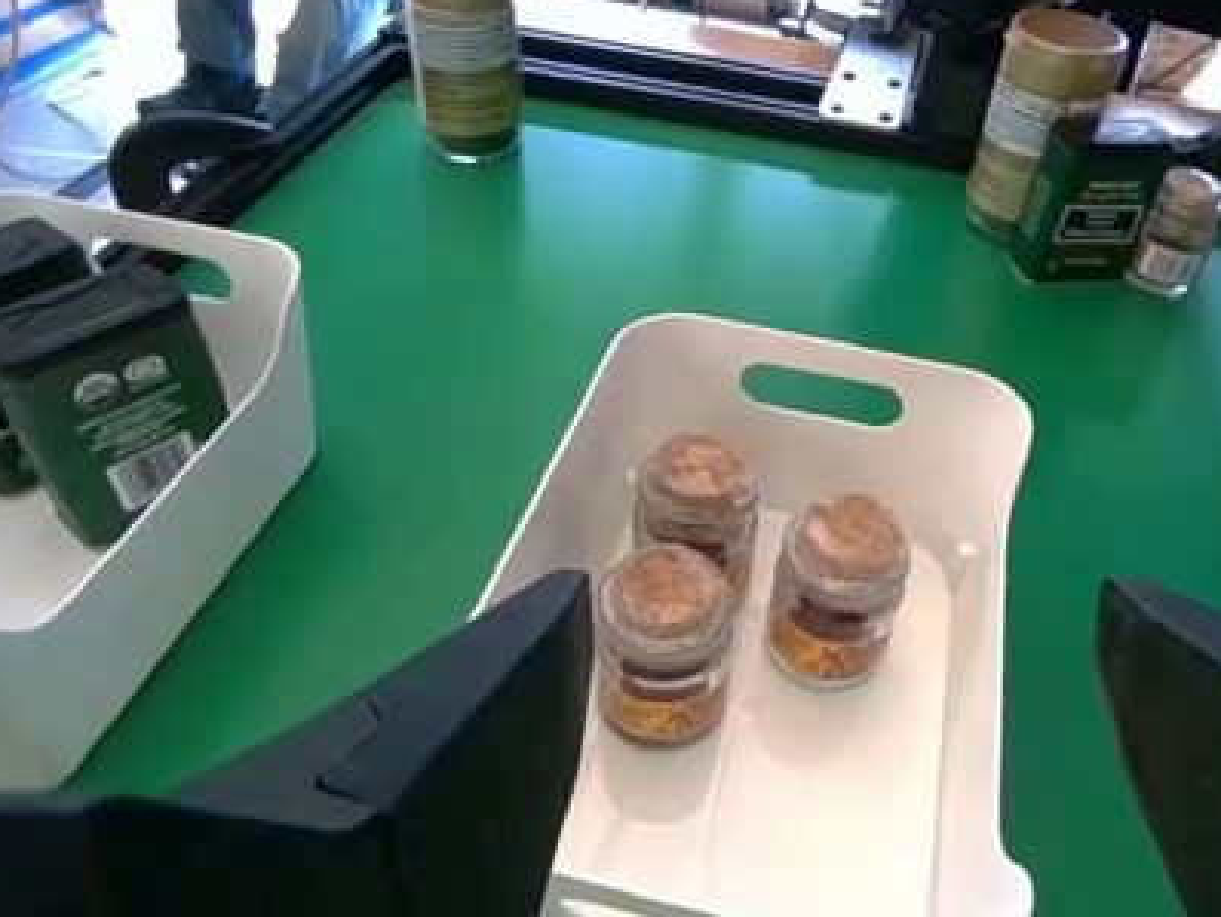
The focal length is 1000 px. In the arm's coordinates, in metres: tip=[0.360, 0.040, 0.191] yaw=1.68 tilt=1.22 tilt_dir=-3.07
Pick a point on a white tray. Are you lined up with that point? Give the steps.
White tray: at (949, 455)
Where the gripper would land, going straight down: below the picture
Error right in the picture ≈ 0.078 m
Error up in the picture ≈ 0.193 m
Picture right, in the arm's axes = (cos(yaw), sin(yaw)) = (cos(1.68), sin(1.68)) = (-0.109, 0.994)
Picture up, in the arm's axes = (-sin(yaw), cos(yaw)) = (-0.994, -0.109)
Move = error right × picture right + error up × picture up = 0.078 × (-0.109, 0.994) + 0.193 × (-0.994, -0.109) = (-0.200, 0.056) m
Goal = tip + move = (0.360, 0.040) + (-0.200, 0.056) = (0.160, 0.096) m
Distance to move = √((-0.200)² + 0.056²) = 0.208 m
Lined up (within 0.02 m)? 0.208 ≥ 0.02, so no
